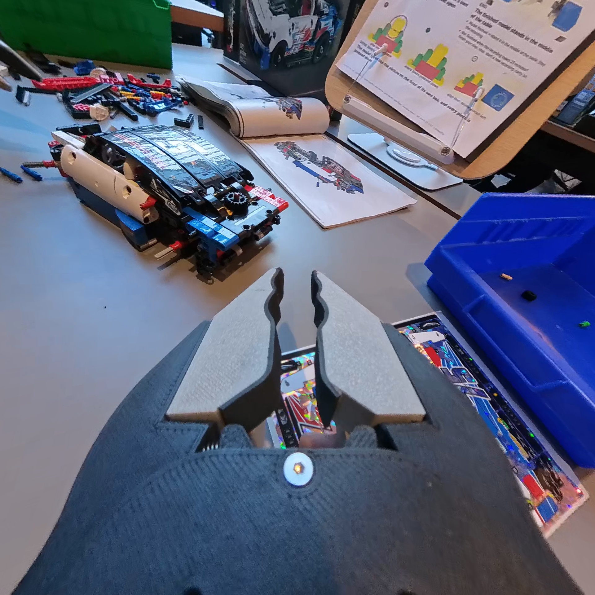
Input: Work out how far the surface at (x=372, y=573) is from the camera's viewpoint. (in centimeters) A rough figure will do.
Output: 4
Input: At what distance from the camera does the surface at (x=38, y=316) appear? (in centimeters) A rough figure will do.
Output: 17
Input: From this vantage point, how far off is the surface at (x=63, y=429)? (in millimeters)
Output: 136
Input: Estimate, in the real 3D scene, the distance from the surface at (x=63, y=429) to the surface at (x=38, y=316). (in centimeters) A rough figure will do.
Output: 8
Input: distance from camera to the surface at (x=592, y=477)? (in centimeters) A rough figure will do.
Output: 18
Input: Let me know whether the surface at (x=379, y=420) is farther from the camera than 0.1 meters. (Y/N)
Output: N
